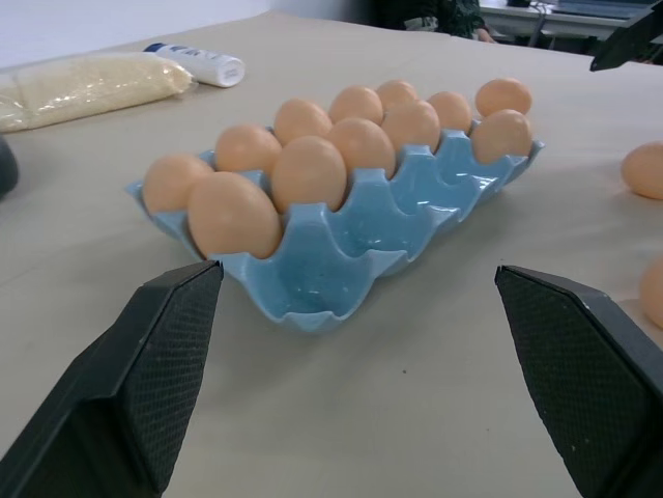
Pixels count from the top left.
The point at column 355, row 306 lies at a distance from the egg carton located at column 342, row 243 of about 4.0 centimeters.
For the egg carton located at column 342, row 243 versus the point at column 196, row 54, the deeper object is the point at column 196, row 54.
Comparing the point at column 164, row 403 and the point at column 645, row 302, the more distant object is the point at column 645, row 302.
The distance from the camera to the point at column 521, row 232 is 23.4 centimeters.
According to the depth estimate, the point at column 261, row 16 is 78.3 centimeters from the camera.
